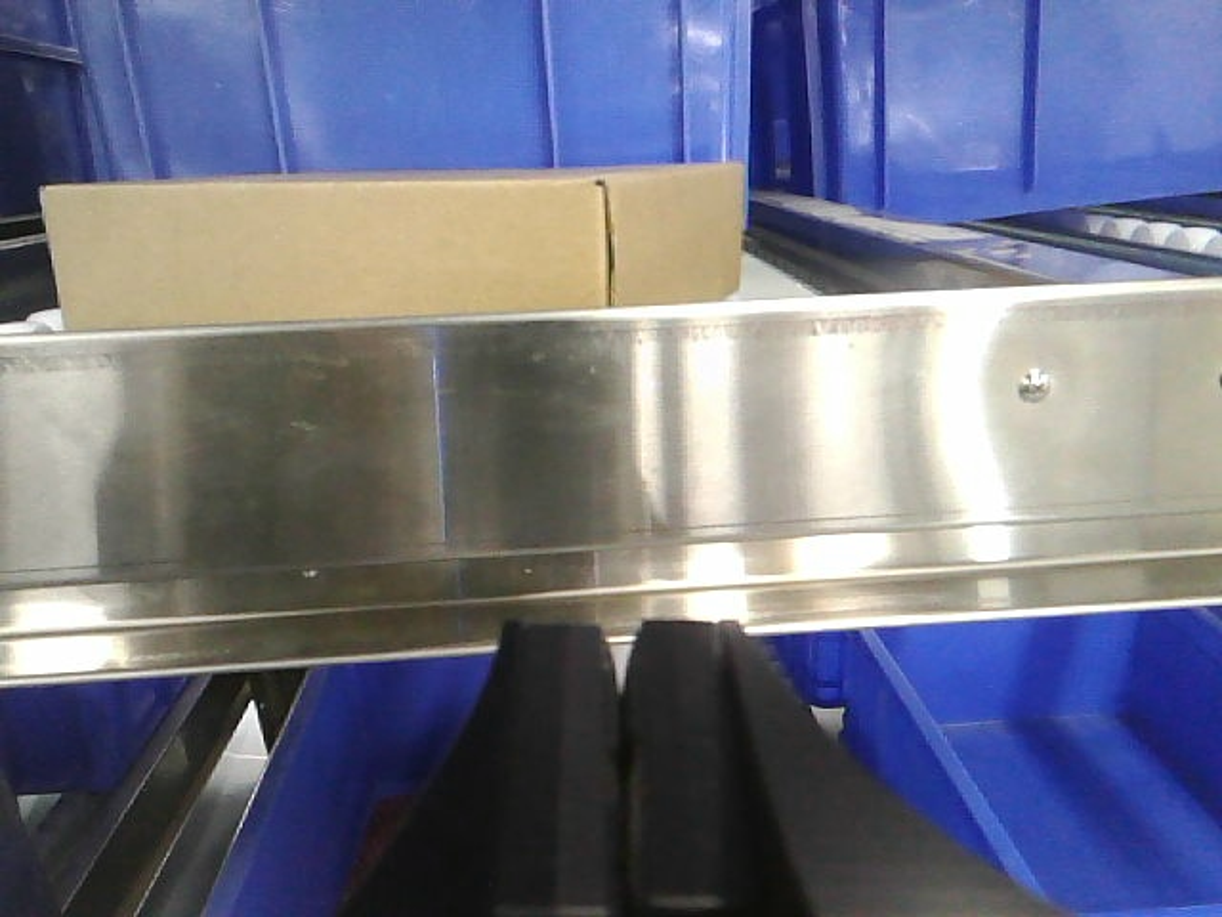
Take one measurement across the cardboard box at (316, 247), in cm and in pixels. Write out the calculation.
Physical size ≈ 26.3 cm
Endpoints: (52, 258), (743, 231)
Size in the image = sqrt((743 - 52)^2 + (258 - 231)^2) = 692 px
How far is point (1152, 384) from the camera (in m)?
0.26
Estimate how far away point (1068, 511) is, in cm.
26.8
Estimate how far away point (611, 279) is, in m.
0.29
